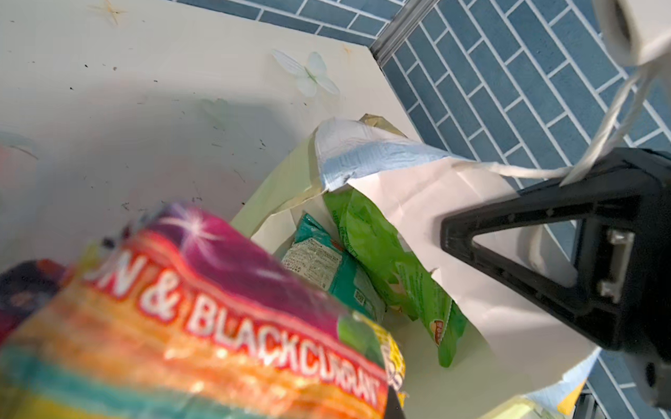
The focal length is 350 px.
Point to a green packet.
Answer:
(387, 268)

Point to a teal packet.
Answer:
(332, 268)

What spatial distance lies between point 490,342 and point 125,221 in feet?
0.91

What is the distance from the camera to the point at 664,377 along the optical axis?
11.0 centimetres

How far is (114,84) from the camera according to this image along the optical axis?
13.39 inches

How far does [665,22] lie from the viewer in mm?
104

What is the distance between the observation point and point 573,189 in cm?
13.9

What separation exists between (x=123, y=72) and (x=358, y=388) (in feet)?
1.25

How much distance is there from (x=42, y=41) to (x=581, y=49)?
675 millimetres

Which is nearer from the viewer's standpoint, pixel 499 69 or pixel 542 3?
pixel 542 3

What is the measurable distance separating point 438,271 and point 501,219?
4.3 centimetres

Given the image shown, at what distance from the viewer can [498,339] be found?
7.30 inches

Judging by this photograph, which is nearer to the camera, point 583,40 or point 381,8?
point 583,40

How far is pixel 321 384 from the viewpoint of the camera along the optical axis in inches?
2.57

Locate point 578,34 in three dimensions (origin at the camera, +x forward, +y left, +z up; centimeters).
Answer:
(52.0, -38.2, 25.5)

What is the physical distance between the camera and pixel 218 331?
58 millimetres

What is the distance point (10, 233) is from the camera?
24.9 cm

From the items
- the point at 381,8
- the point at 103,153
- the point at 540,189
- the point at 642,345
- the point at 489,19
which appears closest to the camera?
the point at 642,345

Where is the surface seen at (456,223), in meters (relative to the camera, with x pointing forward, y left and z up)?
(0.167, -0.059, -0.007)
